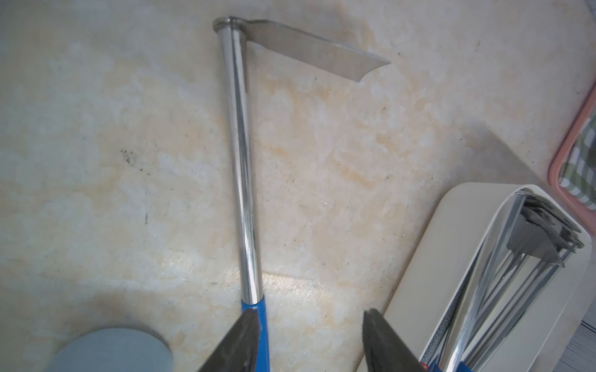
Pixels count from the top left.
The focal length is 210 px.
Estimate the distance from the camera to the blade seen at column 309, row 48. Answer in metres. Use a full sentence.
Answer:
Looking through the camera, the blade seen at column 309, row 48 is about 0.184 m away.
What is the up/down distance the TCP must travel in the tool frame to align with the blade seen at column 309, row 48, in metres? Use a full sentence.
Answer:
Viewed through the wrist-mounted camera, the blade seen at column 309, row 48 is displaced vertically from the gripper's boresight by 0.112 m up.
